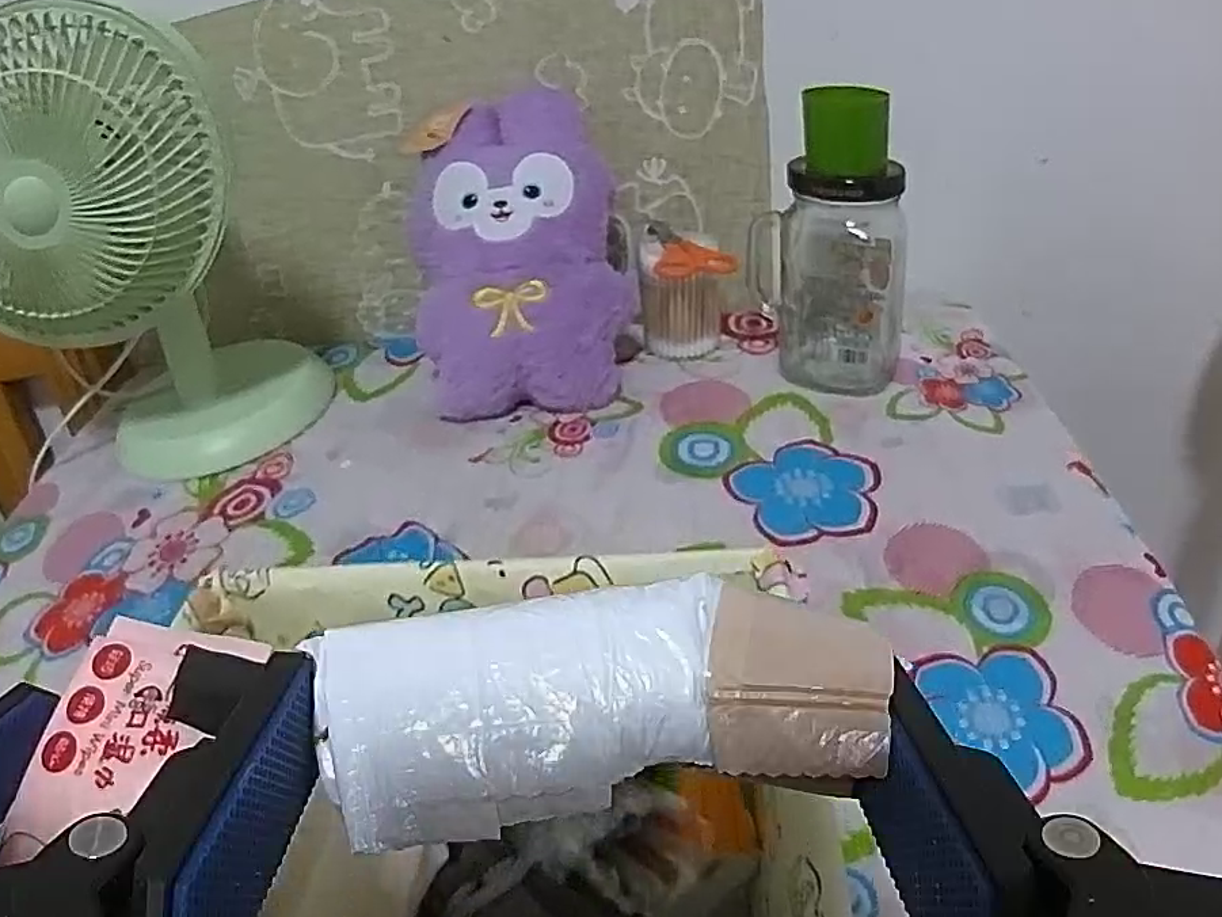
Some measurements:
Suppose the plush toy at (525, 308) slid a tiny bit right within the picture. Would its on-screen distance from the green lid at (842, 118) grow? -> no
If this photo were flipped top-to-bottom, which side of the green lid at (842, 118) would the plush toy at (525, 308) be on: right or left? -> left
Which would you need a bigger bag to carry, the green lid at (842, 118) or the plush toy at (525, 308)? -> the plush toy
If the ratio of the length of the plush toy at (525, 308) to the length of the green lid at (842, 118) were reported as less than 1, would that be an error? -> yes
